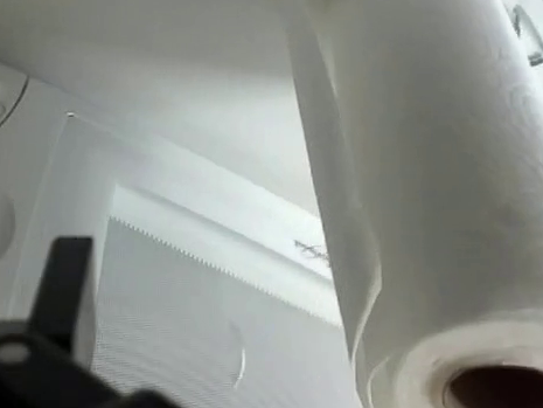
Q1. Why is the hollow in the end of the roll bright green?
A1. The hollow isn't bright green; it looks dark brown.

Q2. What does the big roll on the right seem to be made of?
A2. It seems to be made of soft white paper.

Q3. Range to pixel (230, 63)? Roughly is fine.
A3. 21 inches

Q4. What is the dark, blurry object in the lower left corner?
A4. It looks like part of the gripper that the camera is mounted on.

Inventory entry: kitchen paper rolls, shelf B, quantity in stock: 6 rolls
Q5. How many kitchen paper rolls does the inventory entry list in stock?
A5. 6 rolls

